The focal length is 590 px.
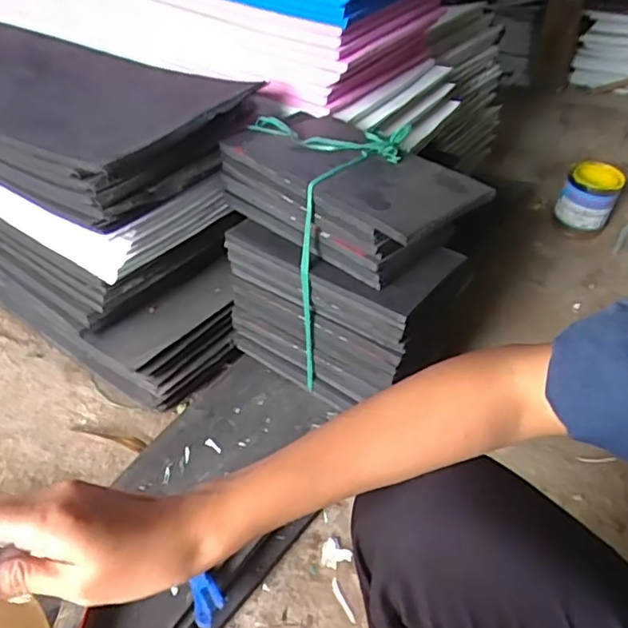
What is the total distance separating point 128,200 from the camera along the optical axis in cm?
71.1

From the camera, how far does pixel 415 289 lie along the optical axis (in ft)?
2.299

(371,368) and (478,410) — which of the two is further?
(371,368)

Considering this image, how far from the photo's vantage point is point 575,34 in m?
2.220

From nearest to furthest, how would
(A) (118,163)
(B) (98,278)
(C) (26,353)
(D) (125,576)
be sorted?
(D) (125,576) < (A) (118,163) < (B) (98,278) < (C) (26,353)

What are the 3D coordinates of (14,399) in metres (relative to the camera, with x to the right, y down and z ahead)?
(-0.482, 0.138, 0.944)

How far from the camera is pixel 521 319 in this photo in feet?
3.736

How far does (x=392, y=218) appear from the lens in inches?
24.59

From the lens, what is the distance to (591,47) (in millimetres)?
2138

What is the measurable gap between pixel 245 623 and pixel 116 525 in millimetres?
485

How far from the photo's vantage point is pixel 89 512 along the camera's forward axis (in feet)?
0.924

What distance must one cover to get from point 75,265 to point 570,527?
0.722m

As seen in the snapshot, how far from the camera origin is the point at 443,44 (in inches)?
43.89

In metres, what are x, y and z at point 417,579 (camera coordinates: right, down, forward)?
(0.060, 0.153, 0.338)

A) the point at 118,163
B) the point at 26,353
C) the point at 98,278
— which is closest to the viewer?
the point at 118,163

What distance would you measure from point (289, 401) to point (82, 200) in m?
0.391

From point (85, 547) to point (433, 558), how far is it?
0.618 ft

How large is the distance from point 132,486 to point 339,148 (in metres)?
0.517

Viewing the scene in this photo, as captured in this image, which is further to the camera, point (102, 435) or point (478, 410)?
point (102, 435)

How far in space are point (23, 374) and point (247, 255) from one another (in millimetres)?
480

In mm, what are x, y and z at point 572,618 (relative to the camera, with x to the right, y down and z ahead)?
(148, 174, 336)

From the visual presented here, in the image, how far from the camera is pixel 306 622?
694 millimetres
